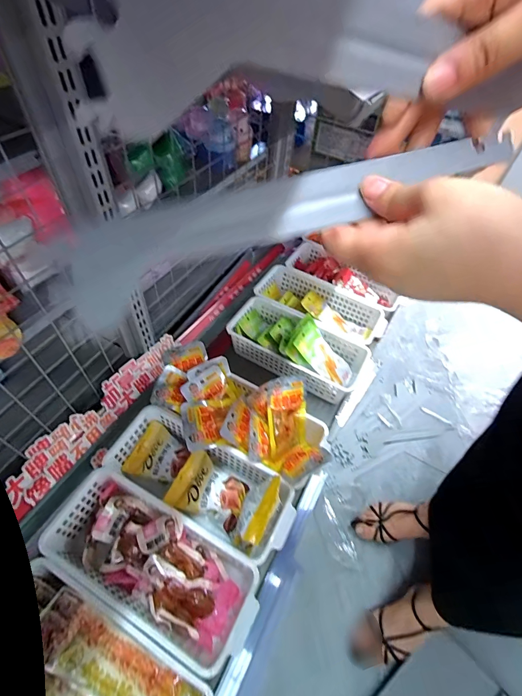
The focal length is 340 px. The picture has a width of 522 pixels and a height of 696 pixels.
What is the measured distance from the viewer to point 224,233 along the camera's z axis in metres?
0.222

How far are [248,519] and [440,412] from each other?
815 mm

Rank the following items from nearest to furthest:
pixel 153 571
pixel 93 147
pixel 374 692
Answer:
1. pixel 93 147
2. pixel 153 571
3. pixel 374 692

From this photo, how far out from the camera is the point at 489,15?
17.3 cm

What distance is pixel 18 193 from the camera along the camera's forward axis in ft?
1.485

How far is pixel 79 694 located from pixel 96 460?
288 millimetres

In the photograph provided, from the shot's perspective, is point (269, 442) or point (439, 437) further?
point (439, 437)

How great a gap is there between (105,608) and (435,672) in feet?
2.239

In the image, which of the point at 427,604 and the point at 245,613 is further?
the point at 427,604

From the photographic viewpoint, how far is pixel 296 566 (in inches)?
30.94

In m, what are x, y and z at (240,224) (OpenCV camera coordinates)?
(-0.014, -0.081, 0.221)

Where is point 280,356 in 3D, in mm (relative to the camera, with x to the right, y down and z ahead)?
(40, 17, 684)

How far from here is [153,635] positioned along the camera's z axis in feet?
1.387

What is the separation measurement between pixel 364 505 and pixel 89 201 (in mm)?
859

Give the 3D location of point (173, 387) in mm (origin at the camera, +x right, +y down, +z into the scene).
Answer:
(-158, 71, 608)

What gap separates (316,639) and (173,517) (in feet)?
1.684

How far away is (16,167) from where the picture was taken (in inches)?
15.00

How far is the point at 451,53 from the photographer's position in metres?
0.180

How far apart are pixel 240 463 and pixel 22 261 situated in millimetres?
448

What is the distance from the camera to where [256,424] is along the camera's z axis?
56.9cm

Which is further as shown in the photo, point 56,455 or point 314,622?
point 314,622

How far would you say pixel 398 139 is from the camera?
20.8 cm

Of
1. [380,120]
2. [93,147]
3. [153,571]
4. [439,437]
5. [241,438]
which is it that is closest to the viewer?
[380,120]
